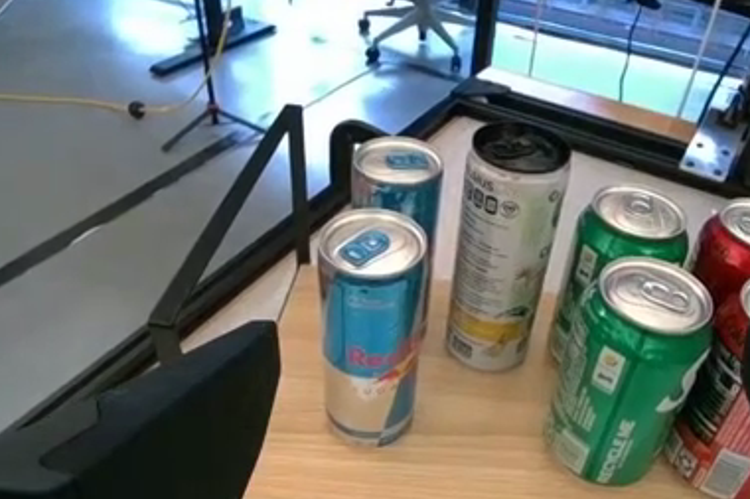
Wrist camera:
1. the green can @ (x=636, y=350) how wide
Probably around 5.9cm.
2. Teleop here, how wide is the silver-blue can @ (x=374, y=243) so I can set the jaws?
4.8cm wide.
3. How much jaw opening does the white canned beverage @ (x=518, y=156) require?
About 5.3cm, judging by the image.
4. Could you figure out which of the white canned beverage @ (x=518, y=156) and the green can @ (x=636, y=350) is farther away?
The white canned beverage, by depth.
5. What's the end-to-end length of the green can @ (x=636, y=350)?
It's 12.5cm long.
